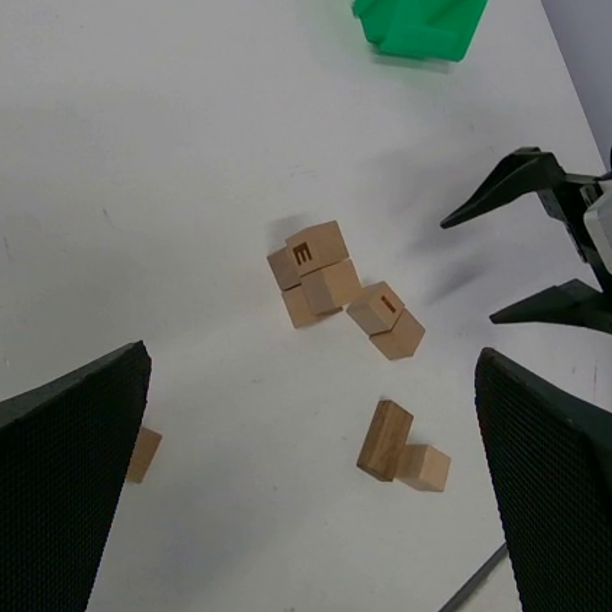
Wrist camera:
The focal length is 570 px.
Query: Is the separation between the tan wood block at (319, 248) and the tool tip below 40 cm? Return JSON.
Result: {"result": true}
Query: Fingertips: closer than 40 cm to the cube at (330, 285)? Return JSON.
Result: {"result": true}
